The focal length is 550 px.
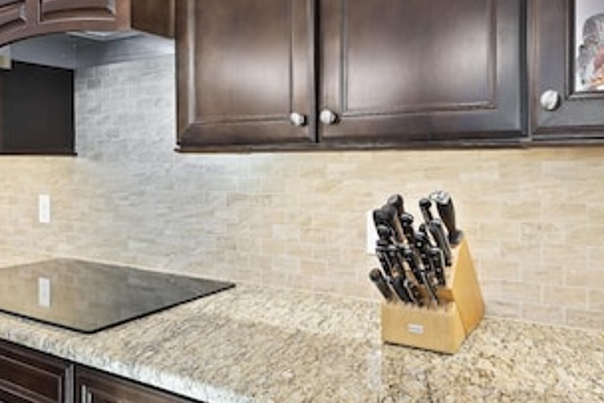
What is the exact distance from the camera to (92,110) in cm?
226

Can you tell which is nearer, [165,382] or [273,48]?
[165,382]

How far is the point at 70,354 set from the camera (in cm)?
130

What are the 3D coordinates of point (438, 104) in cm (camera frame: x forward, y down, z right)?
(114, -21, 29)

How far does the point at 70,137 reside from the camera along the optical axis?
2.31 metres

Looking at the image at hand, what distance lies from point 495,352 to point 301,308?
0.56 meters

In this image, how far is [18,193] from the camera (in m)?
2.57

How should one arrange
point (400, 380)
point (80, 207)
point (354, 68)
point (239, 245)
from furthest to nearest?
point (80, 207) → point (239, 245) → point (354, 68) → point (400, 380)

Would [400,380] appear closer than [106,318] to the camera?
Yes

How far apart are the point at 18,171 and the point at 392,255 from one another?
2056 millimetres

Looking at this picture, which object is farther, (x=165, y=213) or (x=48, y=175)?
(x=48, y=175)

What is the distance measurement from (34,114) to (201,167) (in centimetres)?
79

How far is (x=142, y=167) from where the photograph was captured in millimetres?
2111

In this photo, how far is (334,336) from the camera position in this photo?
4.32 ft

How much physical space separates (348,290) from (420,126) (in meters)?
0.65

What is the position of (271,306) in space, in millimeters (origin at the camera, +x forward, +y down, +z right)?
(1578, 299, -84)

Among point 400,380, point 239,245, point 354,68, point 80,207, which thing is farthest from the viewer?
point 80,207

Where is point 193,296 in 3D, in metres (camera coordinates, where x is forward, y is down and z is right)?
(1.68, 0.29, -0.32)

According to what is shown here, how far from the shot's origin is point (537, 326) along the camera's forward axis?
135 centimetres

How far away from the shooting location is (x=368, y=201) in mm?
1587

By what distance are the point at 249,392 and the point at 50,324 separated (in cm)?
66

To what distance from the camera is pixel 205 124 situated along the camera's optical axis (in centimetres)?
150

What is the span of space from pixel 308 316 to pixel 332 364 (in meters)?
0.34
